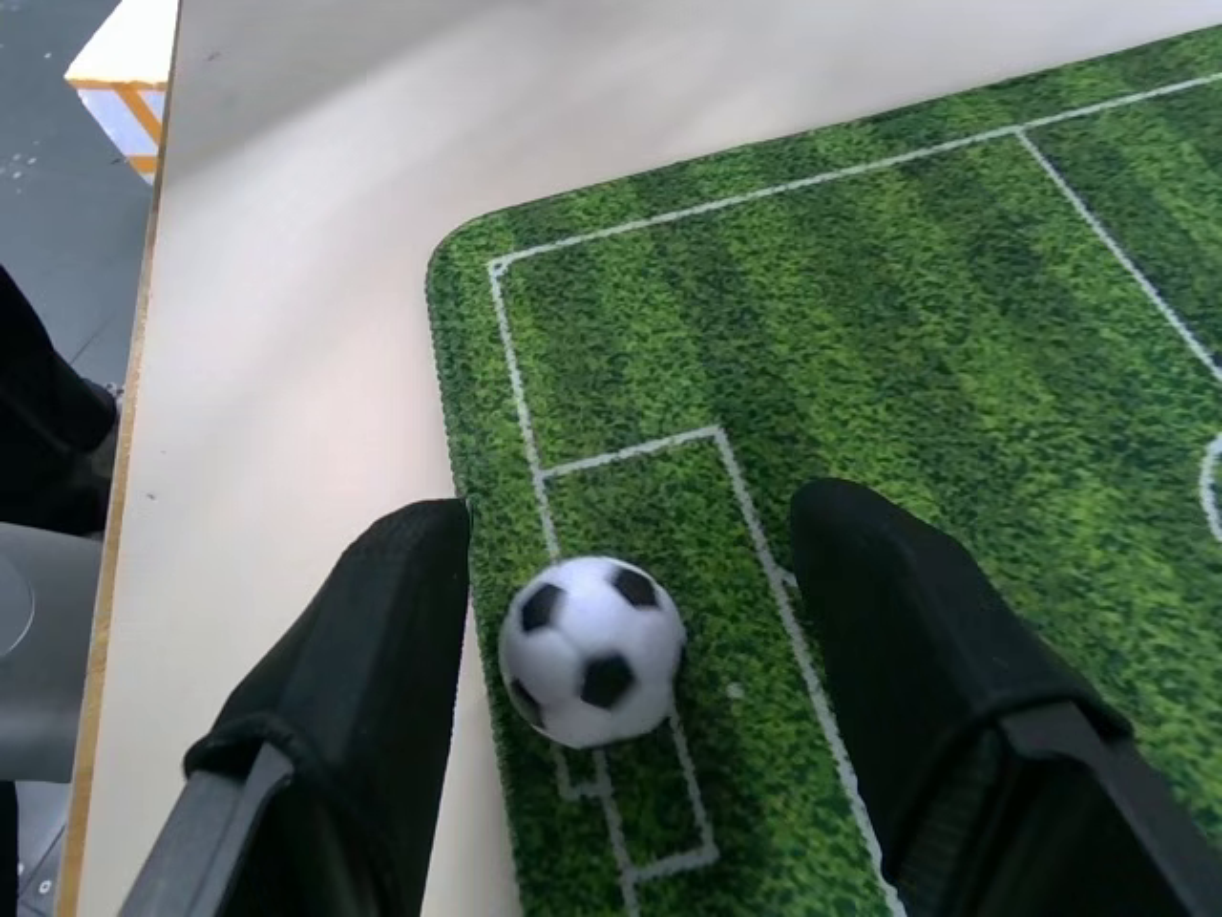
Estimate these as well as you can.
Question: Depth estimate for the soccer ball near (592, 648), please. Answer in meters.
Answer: 0.091 m.

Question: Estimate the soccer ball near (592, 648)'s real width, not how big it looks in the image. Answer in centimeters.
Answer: 2.3 cm.

